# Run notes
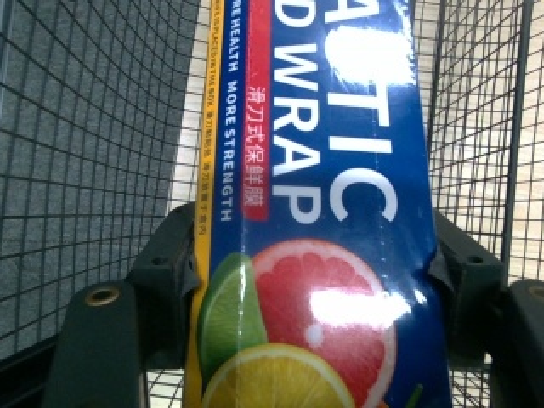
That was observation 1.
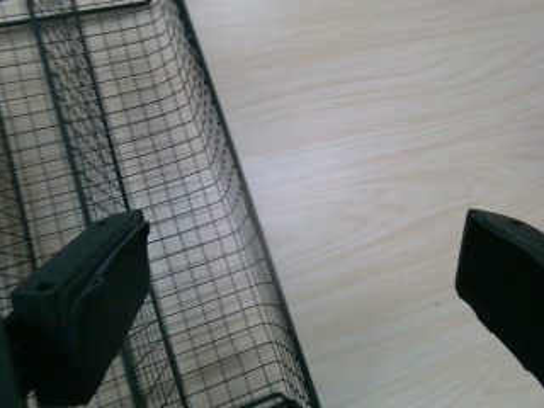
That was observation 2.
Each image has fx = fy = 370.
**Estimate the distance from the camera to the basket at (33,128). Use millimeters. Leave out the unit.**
290

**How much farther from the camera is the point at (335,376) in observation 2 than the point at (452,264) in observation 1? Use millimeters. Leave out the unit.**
217

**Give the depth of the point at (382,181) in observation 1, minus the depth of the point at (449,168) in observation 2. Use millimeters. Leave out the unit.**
-275

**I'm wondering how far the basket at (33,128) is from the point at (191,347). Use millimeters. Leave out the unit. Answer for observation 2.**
214

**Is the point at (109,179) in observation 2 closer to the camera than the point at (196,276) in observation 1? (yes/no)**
No

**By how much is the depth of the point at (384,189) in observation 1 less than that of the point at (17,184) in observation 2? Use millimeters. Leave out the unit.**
199

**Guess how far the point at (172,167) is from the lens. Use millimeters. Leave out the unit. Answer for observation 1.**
303

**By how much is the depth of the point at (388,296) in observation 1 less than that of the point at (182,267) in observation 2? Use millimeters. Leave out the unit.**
217

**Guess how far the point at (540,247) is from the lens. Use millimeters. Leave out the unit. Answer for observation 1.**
306

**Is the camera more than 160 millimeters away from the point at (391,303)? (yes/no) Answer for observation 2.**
Yes

